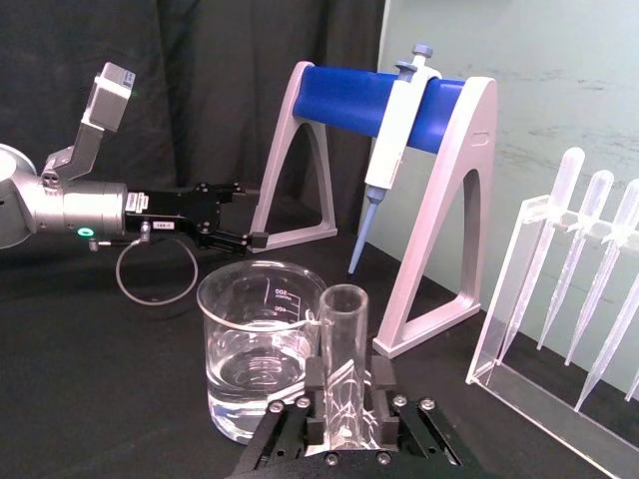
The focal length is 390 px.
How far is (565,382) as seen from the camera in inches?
15.43

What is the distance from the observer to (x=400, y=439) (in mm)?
129

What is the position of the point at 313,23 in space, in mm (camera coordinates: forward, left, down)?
(854, 12, -475)

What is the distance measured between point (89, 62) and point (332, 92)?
0.48m

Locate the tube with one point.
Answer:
(342,349)

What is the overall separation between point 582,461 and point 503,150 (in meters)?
0.58

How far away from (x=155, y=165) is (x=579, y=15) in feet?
2.62

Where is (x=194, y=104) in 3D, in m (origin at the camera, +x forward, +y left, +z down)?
(0.816, 0.259, -0.284)

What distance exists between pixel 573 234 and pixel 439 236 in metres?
0.64

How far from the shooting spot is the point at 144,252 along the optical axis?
56.9 centimetres

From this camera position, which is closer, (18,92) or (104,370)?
(104,370)

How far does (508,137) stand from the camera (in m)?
0.74

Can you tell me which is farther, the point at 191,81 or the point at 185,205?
the point at 191,81

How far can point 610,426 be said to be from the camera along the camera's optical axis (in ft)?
1.15

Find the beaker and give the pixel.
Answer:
[265,345]

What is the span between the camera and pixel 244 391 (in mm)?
282

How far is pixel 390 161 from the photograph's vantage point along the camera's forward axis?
384 mm

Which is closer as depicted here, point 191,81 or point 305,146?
point 191,81

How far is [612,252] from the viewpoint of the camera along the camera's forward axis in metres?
0.28
